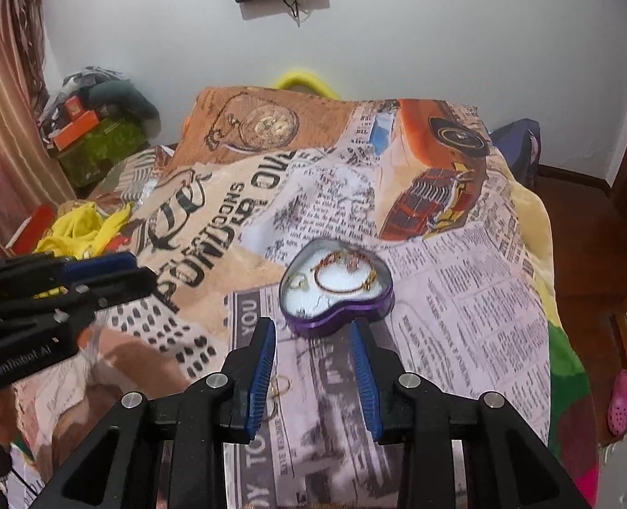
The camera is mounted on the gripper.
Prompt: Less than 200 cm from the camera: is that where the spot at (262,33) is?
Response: Yes.

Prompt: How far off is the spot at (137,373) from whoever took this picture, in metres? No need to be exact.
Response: 0.19

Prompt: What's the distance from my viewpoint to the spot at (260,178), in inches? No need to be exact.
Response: 15

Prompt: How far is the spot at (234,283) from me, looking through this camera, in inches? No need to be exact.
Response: 12

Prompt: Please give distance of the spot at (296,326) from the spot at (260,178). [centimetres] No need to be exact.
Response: 23

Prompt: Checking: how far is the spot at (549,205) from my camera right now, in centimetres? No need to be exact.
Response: 113

